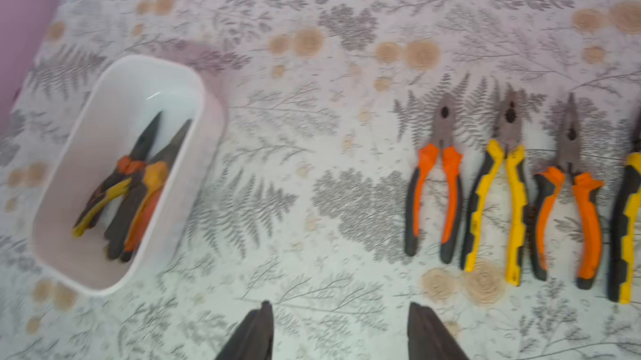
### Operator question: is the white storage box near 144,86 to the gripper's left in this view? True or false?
True.

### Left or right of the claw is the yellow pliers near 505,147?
From what I can see, right.

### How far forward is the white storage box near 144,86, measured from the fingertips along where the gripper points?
34.5 cm more.

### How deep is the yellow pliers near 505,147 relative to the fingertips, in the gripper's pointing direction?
Roughly 21.1 cm ahead of the tips.

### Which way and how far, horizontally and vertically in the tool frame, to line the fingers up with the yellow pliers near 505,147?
Move the gripper 16.6 cm to the right and 3.9 cm down.

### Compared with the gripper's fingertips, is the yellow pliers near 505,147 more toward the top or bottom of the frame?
The yellow pliers near 505,147 is closer to the top edge than the gripper's fingertips.

